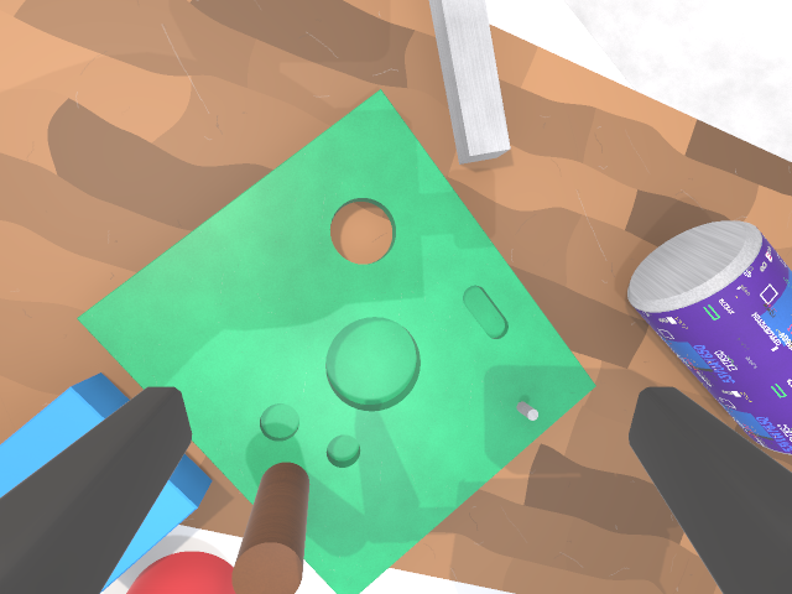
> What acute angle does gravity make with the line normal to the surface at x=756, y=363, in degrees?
41
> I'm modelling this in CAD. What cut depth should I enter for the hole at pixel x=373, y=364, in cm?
1
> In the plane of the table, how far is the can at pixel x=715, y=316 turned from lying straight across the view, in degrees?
45
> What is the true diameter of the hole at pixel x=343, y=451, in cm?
2
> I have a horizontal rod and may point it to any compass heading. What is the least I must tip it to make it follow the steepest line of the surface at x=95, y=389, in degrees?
90
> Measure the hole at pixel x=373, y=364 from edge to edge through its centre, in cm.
5
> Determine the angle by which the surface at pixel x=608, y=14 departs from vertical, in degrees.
0
